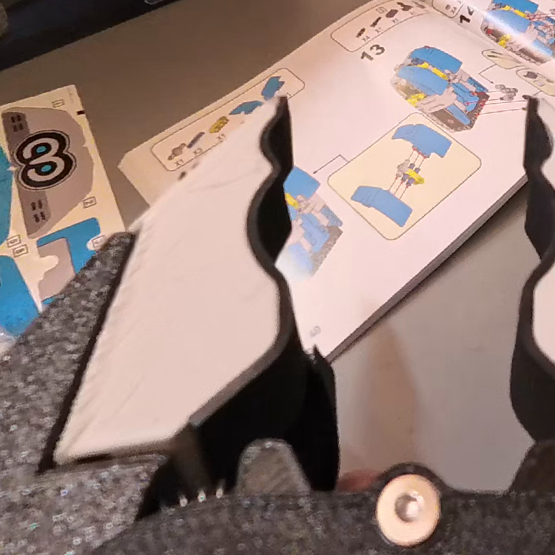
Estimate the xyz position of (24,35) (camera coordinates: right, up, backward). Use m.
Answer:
(-0.118, 0.118, -0.282)

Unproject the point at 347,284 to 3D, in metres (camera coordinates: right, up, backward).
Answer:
(0.026, -0.002, -0.200)

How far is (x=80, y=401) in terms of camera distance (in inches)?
3.03

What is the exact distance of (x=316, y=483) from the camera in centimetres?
17.5

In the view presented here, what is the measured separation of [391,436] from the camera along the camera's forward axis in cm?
17.8

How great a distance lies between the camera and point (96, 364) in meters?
0.08

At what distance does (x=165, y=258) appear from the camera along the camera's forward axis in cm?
9.3

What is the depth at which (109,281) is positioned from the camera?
0.09 m

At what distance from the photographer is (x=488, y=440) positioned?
17.2cm

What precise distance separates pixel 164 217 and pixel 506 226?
0.15 meters

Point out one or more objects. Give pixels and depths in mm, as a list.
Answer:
- single silver screw (406,508): 58 mm

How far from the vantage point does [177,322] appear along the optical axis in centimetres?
8.3
